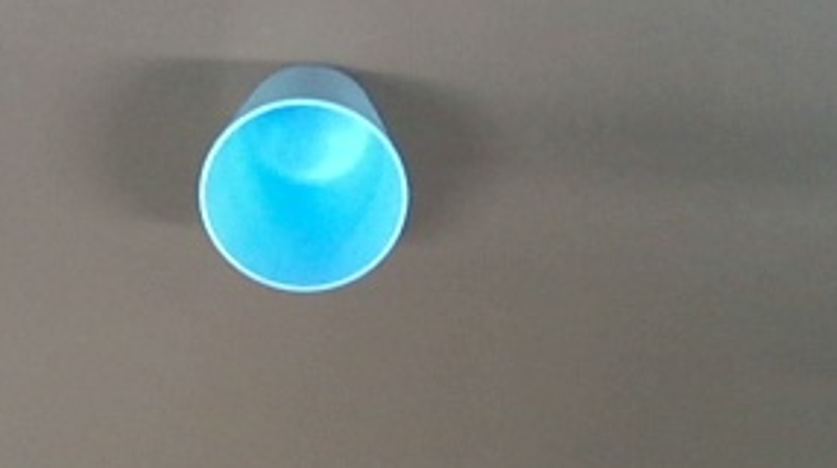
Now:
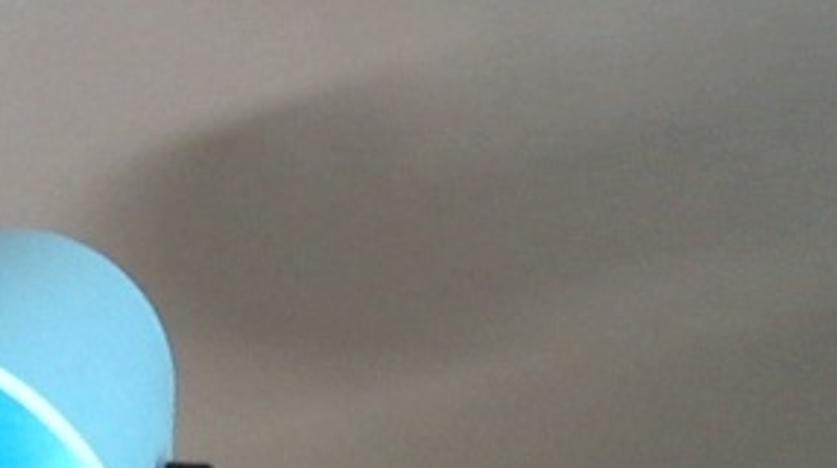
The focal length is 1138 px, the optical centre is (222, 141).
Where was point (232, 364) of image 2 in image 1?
[523, 142]
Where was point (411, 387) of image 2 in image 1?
[616, 191]
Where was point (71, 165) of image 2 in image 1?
out of view
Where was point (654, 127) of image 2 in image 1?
[817, 91]
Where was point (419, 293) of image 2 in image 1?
[645, 139]
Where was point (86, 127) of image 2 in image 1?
out of view
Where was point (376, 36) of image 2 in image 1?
out of view
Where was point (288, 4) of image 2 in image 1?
out of view
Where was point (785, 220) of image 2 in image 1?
out of view
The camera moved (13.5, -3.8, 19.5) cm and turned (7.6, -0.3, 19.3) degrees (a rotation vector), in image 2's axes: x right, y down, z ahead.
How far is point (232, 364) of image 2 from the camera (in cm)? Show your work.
Same point in image 1: (523, 142)
Lens distortion: small
With the camera's turn undone = (523, 142) rotated by (-7.6, 0.3, -19.3) degrees = (539, 190)
Parallax in x = 539 - 232 = 307 px
Pixels from centre = 539 - 222 = 317 px
Depth = (focal length * move right - pixels from centre * move ahead) / parallax = (1138 * 13.5 - 317 * 19.5) / 307 = (15363 - 6181.5) / 307 = 9181.5 / 307 = 29.9 cm
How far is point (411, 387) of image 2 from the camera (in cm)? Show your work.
Same point in image 1: (616, 191)
Lens distortion: small
With the camera's turn undone = (616, 191) rotated by (-7.6, 0.3, -19.3) degrees = (645, 205)
Parallax in x = 645 - 411 = 234 px
Pixels from centre = 645 - 222 = 423 px
Depth = (focal length * move right - pixels from centre * move ahead) / parallax = (1138 * 13.5 - 423 * 19.5) / 234 = (15363 - 8248.5) / 234 = 7114.5 / 234 = 30.4 cm
